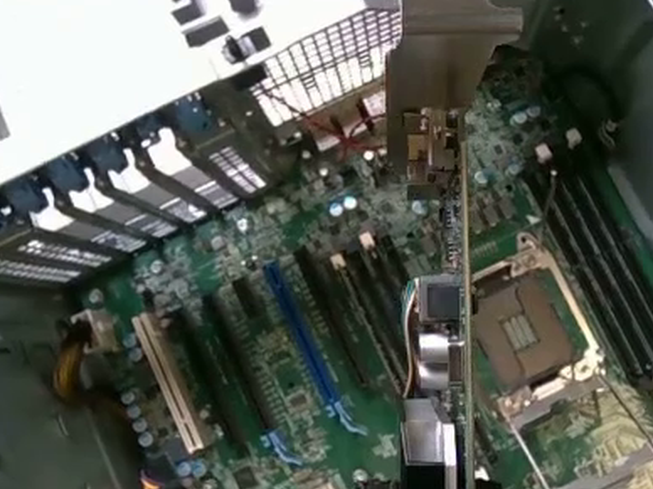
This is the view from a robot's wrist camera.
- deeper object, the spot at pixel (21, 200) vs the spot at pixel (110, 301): the spot at pixel (110, 301)
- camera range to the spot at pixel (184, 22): 17.4 in
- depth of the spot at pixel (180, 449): 15.5 in
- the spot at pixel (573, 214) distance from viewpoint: 15.2 in
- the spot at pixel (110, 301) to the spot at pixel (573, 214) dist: 11.3 in
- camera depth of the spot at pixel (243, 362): 15.8 in
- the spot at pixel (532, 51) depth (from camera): 15.9 in
